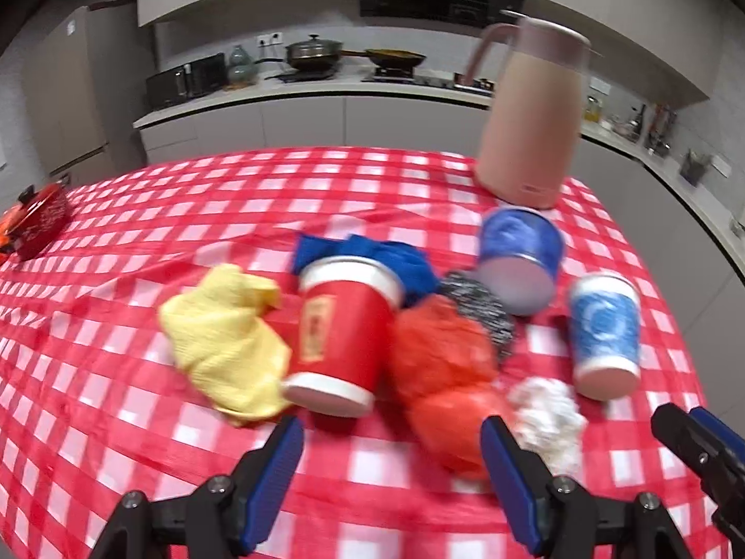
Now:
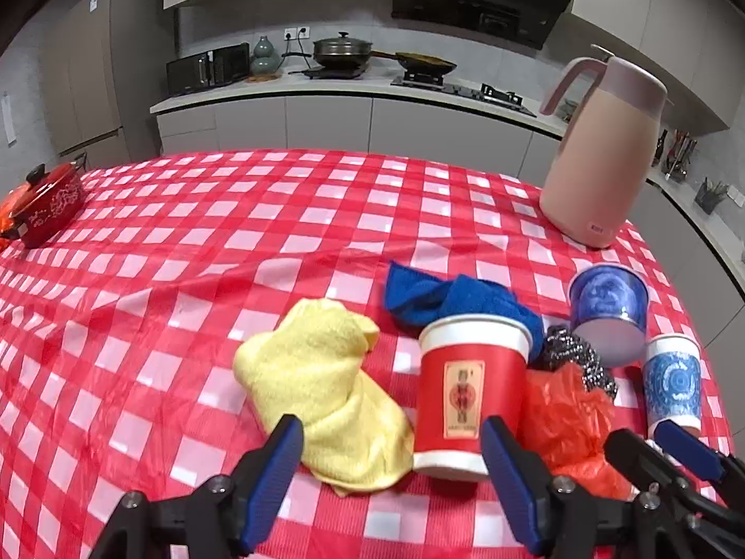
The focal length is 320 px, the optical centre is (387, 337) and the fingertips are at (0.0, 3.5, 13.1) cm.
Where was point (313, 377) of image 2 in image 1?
[209, 322]
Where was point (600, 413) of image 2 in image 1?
[467, 342]
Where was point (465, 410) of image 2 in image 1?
[316, 338]
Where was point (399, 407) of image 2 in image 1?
[289, 350]
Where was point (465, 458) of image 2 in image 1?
[313, 378]
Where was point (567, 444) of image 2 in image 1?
[427, 372]
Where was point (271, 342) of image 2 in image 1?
[182, 299]
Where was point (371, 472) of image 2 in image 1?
[254, 402]
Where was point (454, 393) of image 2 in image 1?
[308, 325]
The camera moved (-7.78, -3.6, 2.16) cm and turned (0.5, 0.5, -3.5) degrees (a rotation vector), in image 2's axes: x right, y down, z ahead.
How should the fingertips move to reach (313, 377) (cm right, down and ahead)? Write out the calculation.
Match in image 1: (209, 322)
Lens distortion: too large to triangulate
Depth by eye ~ 16.2 cm
Right of the camera ~ -3.9 cm
Down from the camera ~ 2.1 cm
From the fingertips = (right, down, depth) - fingertips = (-3.9, 2.1, 16.2) - (0.0, 3.5, 13.1) = (-3.9, -1.4, 3.1) cm
Between the fingers? no
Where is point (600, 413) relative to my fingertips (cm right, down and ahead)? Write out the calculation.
Match in image 1: (467, 342)
Lens distortion: too large to triangulate
Depth by eye ~ 14.5 cm
Right of the camera ~ 11.8 cm
Down from the camera ~ 4.2 cm
From the fingertips = (right, down, depth) - fingertips = (11.8, 4.2, 14.5) - (0.0, 3.5, 13.1) = (11.8, 0.7, 1.4) cm
Between the fingers? no
